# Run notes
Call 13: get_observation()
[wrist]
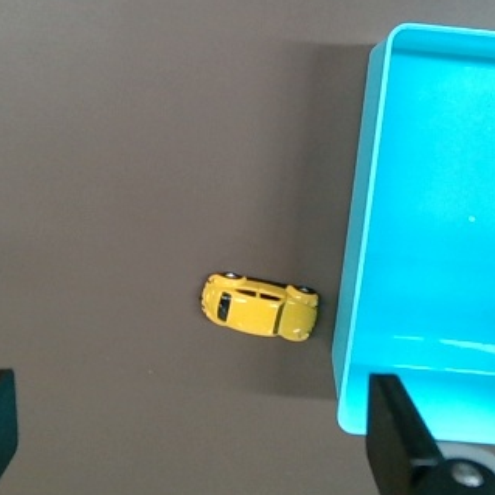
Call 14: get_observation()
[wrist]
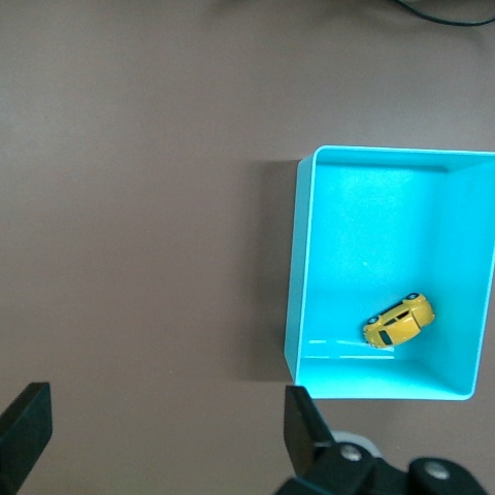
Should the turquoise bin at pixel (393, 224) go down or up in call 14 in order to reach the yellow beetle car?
down
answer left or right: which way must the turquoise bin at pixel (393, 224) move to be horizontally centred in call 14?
left
